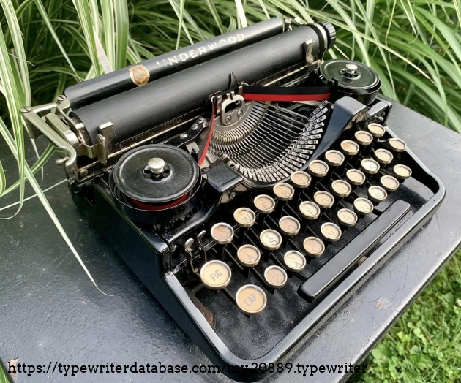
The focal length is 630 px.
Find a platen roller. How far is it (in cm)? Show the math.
Pixel: (198, 84)
Opposite edges: (86, 128), (323, 36)
Size in pixels = sqrt((323 - 86)**2 + (128 - 36)**2) = 254 px
Real size ~ 18.1 cm
Distance from the camera = focal length * real size / size in pixels = 630 * 18.1 / 254 = 44.9 cm
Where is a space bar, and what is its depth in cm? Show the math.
Pixel: (352, 252)
Opposite edges: (304, 297), (406, 202)
Size in pixels = sqrt((406 - 304)**2 + (297 - 202)**2) = 139 px
Real size ~ 10.0 cm
Distance from the camera = focal length * real size / size in pixels = 630 * 10.0 / 139 = 45.3 cm
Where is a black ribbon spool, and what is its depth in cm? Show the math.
Pixel: (154, 186)
Opposite edges: (110, 189), (200, 178)
Size in pixels = sqrt((200 - 110)**2 + (189 - 178)**2) = 91 px
Real size ~ 5.7 cm
Distance from the camera = focal length * real size / size in pixels = 630 * 5.7 / 91 = 39.5 cm
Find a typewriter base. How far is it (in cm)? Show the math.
Pixel: (192, 317)
Opposite edges: (128, 264), (362, 282)
Size in pixels = sqrt((362 - 128)**2 + (282 - 264)**2) = 235 px
Real size ~ 15.6 cm
Distance from the camera = focal length * real size / size in pixels = 630 * 15.6 / 235 = 41.8 cm
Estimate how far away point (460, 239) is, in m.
0.513
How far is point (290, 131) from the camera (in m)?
0.503
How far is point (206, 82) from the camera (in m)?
0.456
